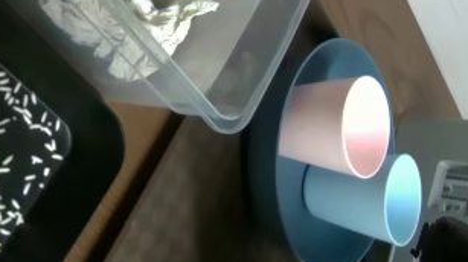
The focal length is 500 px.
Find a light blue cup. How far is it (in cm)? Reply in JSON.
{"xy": [372, 206], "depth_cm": 39.7}
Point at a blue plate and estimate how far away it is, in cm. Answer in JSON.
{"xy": [328, 247], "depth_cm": 44.5}
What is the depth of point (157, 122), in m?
0.347
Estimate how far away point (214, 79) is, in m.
0.290
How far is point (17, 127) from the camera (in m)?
0.274
